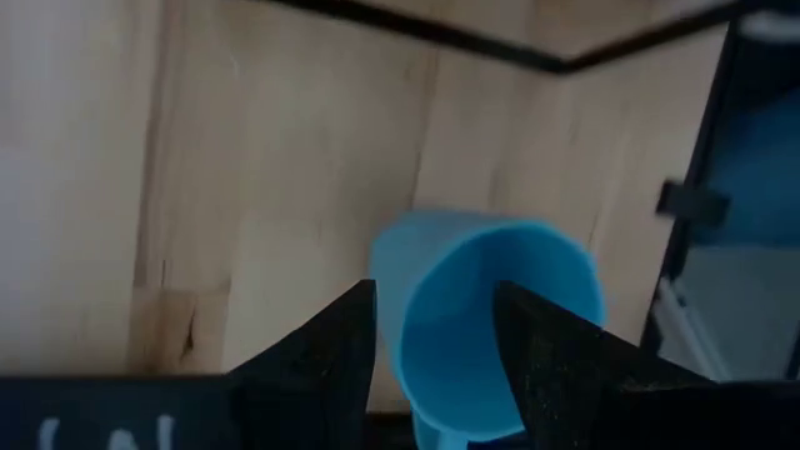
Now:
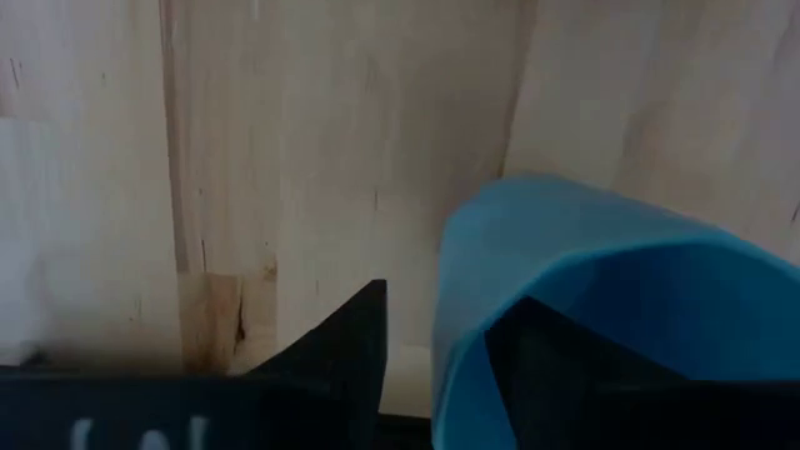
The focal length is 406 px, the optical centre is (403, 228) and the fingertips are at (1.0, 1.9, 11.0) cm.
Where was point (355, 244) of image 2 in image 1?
[299, 264]
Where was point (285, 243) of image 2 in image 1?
[241, 262]
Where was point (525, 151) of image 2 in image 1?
[426, 192]
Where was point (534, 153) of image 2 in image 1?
[432, 194]
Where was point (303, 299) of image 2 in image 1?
[253, 309]
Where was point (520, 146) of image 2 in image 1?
[423, 190]
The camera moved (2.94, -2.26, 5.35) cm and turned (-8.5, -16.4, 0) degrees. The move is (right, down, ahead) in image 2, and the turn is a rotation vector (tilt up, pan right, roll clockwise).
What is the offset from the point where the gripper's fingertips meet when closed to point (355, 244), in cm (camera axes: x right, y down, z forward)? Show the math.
In image 1: (299, 264)
Lens distortion: small
Corrected for the turn = (299, 264) rotated by (8.5, 16.4, 0) degrees = (418, 203)
Disparity in x = 418 - 355 = 63 px
Pixels from centre = 418 - 403 = 15 px
Depth = (focal length * move right - pixels from centre * move ahead) / disparity = (406 * 2.94 - 15 * 5.35) / 63 = (1193.64 - 80.25) / 63 = 1113.39 / 63 = 17.7 cm
Right of the camera = (x - centre x) * depth / focal length = (355 - 403) * 17.7 / 406 = -2.1 cm
Down from the camera = (y - centre y) * depth / focal length = (244 - 228) * 17.7 / 406 = 0.7 cm
Offset = (right, down, depth) - fingertips = (-2.1, 0.7, 17.7) - (1.0, 1.9, 11.0) = (-3.1, -1.2, 6.7) cm
If I closed now, would that point be between the fingertips? no
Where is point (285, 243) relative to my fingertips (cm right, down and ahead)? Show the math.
In image 1: (241, 262)
Lens distortion: small
Corrected for the turn = (241, 262) rotated by (8.5, 16.4, 0) degrees = (365, 201)
Disparity in x = 365 - 285 = 80 px
Pixels from centre = 365 - 403 = -38 px
Depth = (focal length * move right - pixels from centre * move ahead) / disparity = (406 * 2.94 - (-38) * 5.35) / 80 = (1193.64 - (-203.3)) / 80 = 1396.94 / 80 = 17.5 cm
Right of the camera = (x - centre x) * depth / focal length = (285 - 403) * 17.5 / 406 = -5.1 cm
Down from the camera = (y - centre y) * depth / focal length = (243 - 228) * 17.5 / 406 = 0.6 cm
Offset = (right, down, depth) - fingertips = (-5.1, 0.6, 17.5) - (1.0, 1.9, 11.0) = (-6.1, -1.3, 6.5) cm
If I closed now, would that point be between the fingertips? no
